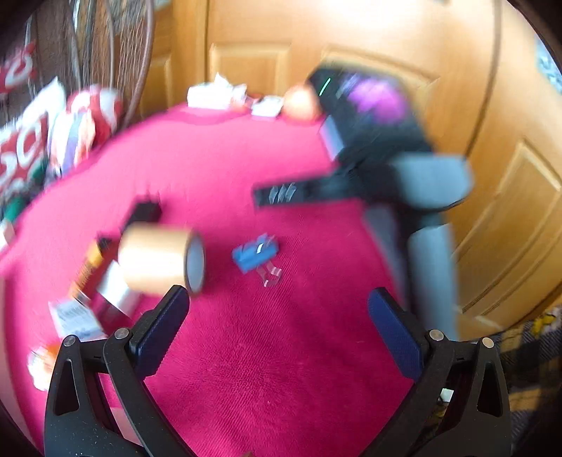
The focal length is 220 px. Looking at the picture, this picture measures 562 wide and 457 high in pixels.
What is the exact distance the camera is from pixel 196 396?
108 millimetres

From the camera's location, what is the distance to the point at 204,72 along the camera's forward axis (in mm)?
469

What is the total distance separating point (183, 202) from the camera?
0.233 m

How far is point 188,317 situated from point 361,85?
21.2 centimetres

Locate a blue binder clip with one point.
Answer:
[255,254]

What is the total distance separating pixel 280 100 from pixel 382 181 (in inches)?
18.38

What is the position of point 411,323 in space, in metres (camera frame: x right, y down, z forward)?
(0.056, 0.039, 0.072)

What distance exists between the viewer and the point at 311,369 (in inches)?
5.01

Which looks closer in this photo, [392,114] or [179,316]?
[179,316]

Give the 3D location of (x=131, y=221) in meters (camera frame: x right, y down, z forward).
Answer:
(-0.148, -0.009, 0.182)

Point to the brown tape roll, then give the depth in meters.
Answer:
(160, 258), 0.125 meters

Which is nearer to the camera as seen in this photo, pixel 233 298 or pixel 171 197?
pixel 233 298

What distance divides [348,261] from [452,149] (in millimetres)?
418

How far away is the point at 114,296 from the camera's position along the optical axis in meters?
0.123

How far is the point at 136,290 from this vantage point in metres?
0.132

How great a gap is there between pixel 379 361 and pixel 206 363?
0.129 m

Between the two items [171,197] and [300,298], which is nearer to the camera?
[300,298]

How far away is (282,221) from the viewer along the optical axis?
0.222 metres

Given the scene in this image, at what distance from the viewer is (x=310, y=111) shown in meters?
0.357
